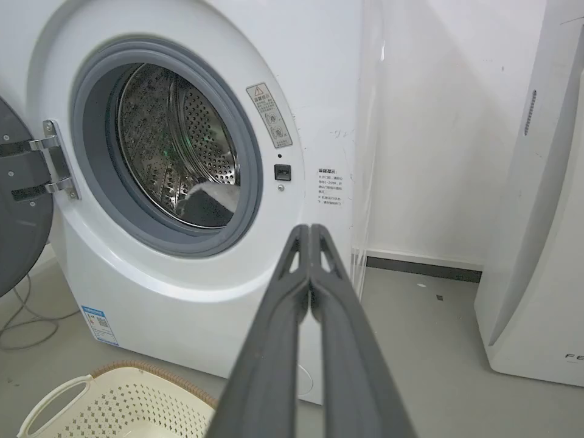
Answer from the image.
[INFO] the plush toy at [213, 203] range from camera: 64.8 centimeters
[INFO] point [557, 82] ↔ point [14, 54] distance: 82.9 centimeters
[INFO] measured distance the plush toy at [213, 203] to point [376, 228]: 53.5 centimeters
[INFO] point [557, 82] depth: 42.8 centimeters
